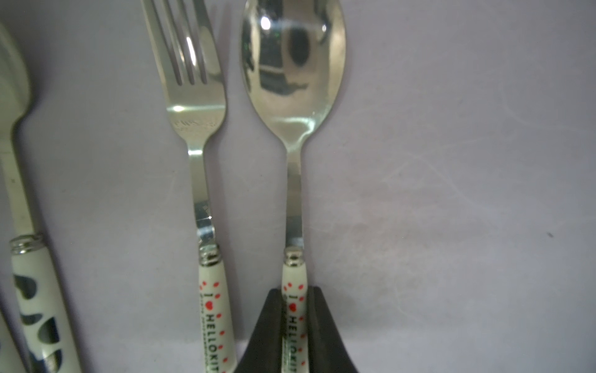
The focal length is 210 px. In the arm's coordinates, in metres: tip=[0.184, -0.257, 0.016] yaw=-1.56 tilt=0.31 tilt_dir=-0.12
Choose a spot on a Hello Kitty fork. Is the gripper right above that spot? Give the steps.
Hello Kitty fork: at (200, 193)
Going straight down, the gripper lands at: (295, 300)
Gap right in the picture ≈ -0.039 m
Gap up in the picture ≈ 0.046 m
Picture right, in the arm's axes = (cos(yaw), sin(yaw)) = (cos(-1.56), sin(-1.56)) = (0.011, -1.000)
Picture up, in the arm's axes = (-sin(yaw), cos(yaw)) = (1.000, 0.011)
Move = gap right × picture right + gap up × picture up = -0.039 × (0.011, -1.000) + 0.046 × (1.000, 0.011) = (0.046, 0.040) m
New position = tip + move = (0.184, -0.257) + (0.046, 0.040) = (0.230, -0.217) m
Distance to move = √(0.046² + 0.040²) = 0.061 m
Lined up (within 0.02 m)? 0.061 ≥ 0.02, so no
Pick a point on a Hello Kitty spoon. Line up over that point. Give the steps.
Hello Kitty spoon: at (294, 193)
Going straight down, the gripper lands at: (295, 300)
Gap right in the picture ≈ 0.000 m
Gap up in the picture ≈ 0.046 m
Picture right, in the arm's axes = (cos(yaw), sin(yaw)) = (cos(-1.56), sin(-1.56)) = (0.011, -1.000)
Picture up, in the arm's axes = (-sin(yaw), cos(yaw)) = (1.000, 0.011)
Move = gap right × picture right + gap up × picture up = 0.000 × (0.011, -1.000) + 0.046 × (1.000, 0.011) = (0.046, 0.001) m
New position = tip + move = (0.184, -0.257) + (0.046, 0.001) = (0.230, -0.256) m
Distance to move = √(0.046² + 0.001²) = 0.046 m
Lined up before the move (within 0.02 m)? 0.046 ≥ 0.02, so no
